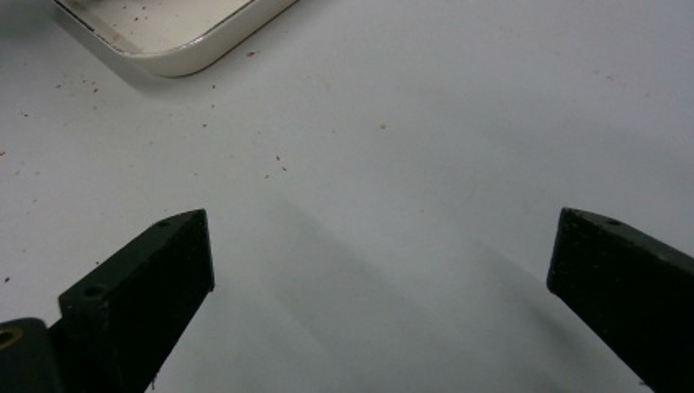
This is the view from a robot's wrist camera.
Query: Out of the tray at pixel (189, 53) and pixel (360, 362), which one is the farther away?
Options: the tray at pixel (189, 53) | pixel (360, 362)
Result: the tray at pixel (189, 53)
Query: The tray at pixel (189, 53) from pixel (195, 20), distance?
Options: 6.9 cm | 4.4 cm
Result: 4.4 cm
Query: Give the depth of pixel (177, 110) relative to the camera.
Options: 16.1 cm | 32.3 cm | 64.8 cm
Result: 16.1 cm
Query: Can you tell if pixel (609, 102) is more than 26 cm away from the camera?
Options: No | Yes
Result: No
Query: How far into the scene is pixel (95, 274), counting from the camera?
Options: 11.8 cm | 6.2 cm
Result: 6.2 cm
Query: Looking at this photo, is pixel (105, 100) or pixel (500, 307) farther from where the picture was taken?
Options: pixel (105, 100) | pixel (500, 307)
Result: pixel (105, 100)
